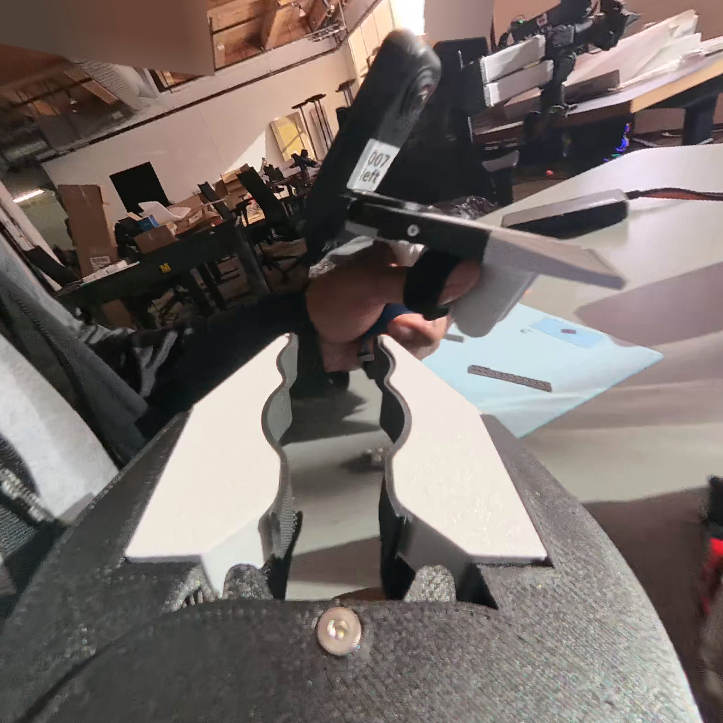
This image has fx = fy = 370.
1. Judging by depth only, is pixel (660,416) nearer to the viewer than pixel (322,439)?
yes
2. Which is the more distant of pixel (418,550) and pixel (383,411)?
pixel (383,411)
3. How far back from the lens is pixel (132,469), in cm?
roughly 7.4 centimeters
